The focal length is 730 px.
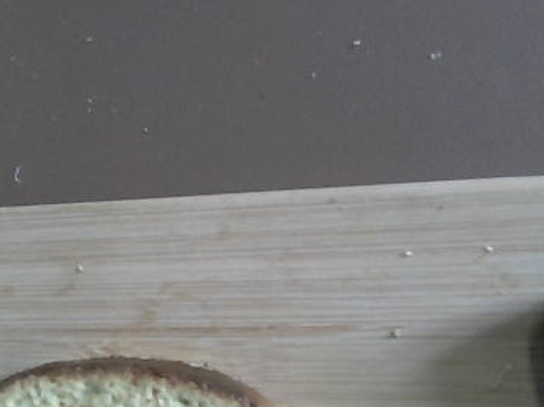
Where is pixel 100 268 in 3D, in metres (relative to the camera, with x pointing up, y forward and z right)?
(-0.019, 0.211, -0.050)

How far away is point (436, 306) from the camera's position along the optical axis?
0.20 metres

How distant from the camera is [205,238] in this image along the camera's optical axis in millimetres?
208

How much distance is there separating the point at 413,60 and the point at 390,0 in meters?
0.02

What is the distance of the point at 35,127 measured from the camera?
0.23 meters

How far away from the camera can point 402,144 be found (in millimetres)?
219

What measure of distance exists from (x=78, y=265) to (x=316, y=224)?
7.0cm

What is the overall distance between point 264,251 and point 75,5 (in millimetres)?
100

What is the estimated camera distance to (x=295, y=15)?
22.4cm

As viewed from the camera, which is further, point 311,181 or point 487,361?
point 311,181

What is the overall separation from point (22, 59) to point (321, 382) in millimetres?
138

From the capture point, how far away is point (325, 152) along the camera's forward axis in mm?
221

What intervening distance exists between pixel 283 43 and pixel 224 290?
7.6cm

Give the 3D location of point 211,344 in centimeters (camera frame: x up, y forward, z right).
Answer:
(-4.0, 20.6, -1.7)

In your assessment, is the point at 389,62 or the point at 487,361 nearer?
the point at 487,361

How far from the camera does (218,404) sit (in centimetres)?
18.7

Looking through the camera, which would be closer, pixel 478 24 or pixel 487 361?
pixel 487 361

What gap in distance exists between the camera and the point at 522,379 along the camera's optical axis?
0.643 feet

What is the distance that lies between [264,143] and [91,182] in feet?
0.18

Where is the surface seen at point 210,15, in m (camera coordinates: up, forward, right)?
(0.057, 0.227, -0.019)

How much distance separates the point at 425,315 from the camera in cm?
20.0
